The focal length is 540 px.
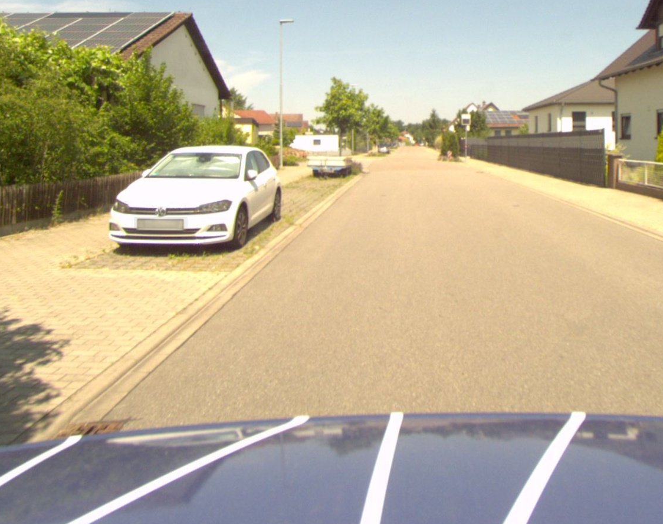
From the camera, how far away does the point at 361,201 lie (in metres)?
14.7

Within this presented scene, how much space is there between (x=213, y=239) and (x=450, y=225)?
437 cm

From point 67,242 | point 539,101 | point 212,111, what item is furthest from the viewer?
point 539,101

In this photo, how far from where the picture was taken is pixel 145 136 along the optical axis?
1513 centimetres

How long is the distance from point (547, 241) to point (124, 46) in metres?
16.2

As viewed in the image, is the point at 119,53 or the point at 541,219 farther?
the point at 119,53

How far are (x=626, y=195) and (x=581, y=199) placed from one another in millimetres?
1464

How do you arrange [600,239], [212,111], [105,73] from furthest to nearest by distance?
[212,111], [105,73], [600,239]

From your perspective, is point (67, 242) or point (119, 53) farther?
point (119, 53)

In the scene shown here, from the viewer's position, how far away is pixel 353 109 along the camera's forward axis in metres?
24.8

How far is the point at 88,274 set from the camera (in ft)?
24.0

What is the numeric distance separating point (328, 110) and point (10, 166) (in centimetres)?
1696

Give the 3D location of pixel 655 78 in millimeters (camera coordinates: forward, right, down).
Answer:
(18005, 12246, -6748)

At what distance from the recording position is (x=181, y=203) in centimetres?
750

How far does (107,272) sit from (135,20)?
56.1 ft

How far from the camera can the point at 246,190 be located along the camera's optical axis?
27.4 ft

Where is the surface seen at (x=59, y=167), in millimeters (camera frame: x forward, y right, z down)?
(12040, -5668, -2085)

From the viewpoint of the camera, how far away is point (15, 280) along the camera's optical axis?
7.09 metres

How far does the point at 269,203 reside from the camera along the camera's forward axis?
31.6 feet

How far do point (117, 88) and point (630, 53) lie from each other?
19.2m

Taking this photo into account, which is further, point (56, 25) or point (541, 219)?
point (56, 25)

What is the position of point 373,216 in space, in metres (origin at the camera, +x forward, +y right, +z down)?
(11.78, 0.97, -1.02)

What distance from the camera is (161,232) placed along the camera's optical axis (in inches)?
286
